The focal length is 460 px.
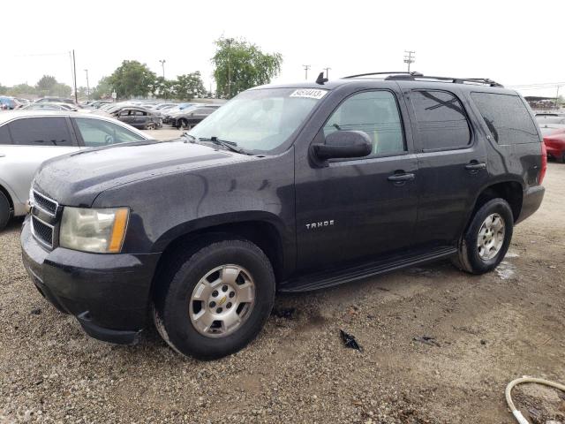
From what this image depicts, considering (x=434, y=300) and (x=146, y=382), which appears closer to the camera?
(x=146, y=382)

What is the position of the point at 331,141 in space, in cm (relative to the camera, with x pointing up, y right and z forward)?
(49, 34, 318)

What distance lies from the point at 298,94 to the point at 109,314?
2124 millimetres

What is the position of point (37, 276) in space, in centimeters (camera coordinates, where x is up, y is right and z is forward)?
(-39, -151, 282)

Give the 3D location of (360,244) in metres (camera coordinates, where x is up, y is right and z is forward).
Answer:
(-0.25, 0.60, 3.55)

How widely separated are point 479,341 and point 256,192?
6.60 ft

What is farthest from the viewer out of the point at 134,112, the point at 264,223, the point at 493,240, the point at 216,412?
the point at 134,112

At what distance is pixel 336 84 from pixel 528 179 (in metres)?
2.55

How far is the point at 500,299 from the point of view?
164 inches

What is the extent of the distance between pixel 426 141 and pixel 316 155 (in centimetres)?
122

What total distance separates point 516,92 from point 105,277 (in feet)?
14.9

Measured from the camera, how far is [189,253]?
2.80m

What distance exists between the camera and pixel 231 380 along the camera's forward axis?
284 cm

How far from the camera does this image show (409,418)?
253 centimetres

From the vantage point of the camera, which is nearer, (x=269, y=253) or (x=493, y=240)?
(x=269, y=253)

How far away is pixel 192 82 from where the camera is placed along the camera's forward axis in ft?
261

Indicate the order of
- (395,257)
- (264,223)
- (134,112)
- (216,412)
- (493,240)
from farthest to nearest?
(134,112) > (493,240) > (395,257) > (264,223) > (216,412)

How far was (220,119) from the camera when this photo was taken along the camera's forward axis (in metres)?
4.09

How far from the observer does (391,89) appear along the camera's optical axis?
3797 mm

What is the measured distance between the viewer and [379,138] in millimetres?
3639

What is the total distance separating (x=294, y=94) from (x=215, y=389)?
2.27 metres

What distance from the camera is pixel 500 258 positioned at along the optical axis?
483 cm

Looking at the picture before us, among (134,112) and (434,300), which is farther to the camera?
(134,112)
